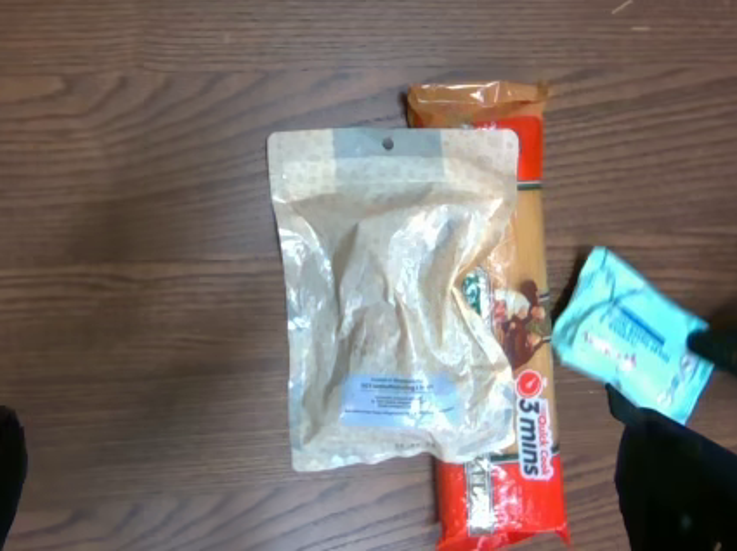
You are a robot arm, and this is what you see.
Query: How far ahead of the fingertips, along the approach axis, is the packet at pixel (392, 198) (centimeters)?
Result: That'd be 27.6 centimeters.
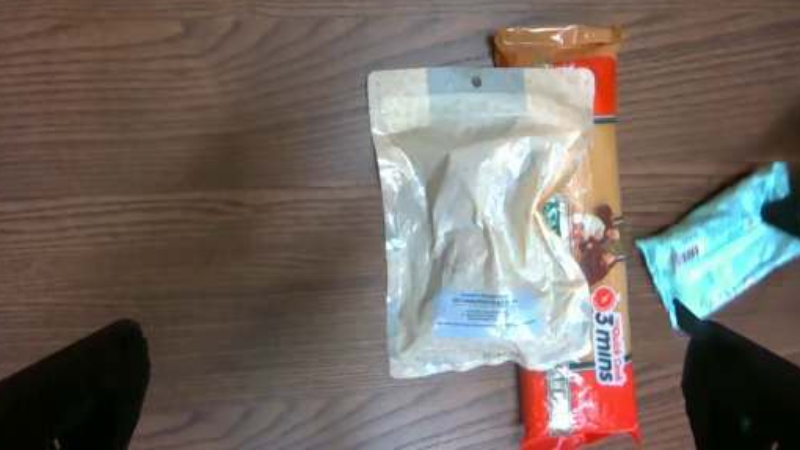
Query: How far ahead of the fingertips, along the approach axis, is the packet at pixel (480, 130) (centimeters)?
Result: That'd be 27.6 centimeters.
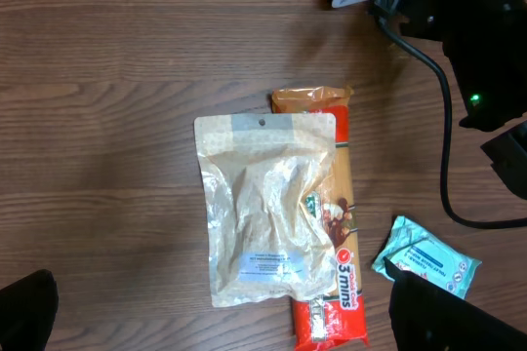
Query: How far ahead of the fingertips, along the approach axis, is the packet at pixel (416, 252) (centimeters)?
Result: That'd be 24.4 centimeters.
